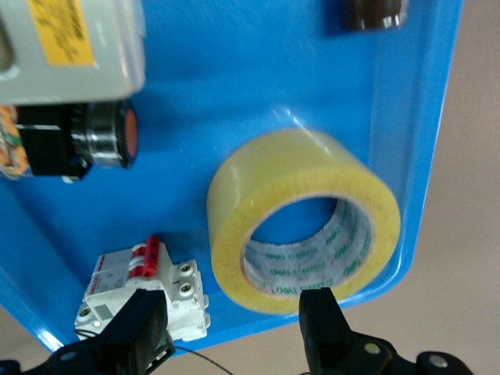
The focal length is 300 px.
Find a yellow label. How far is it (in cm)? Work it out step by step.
Pixel: (59, 21)
Endpoints: (39, 37), (85, 26)
Apparent span = √((85 − 39)² + (37 − 26)²) = 47 px
Real span ≈ 1.4 cm
Distance from the camera = focal length × real span ÷ apparent span = 300 × 1.4 ÷ 47 = 8.9 cm
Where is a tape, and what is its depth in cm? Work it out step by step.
Pixel: (287, 167)
Endpoints: (211, 243), (390, 192)
Apparent span = √((390 − 211)² + (243 − 192)²) = 186 px
Real span ≈ 9.7 cm
Distance from the camera = focal length × real span ÷ apparent span = 300 × 9.7 ÷ 186 = 15.6 cm
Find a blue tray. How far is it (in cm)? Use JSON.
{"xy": [238, 66], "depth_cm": 15.7}
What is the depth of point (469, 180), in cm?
23.8
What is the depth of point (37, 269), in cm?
17.9
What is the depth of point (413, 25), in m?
0.142
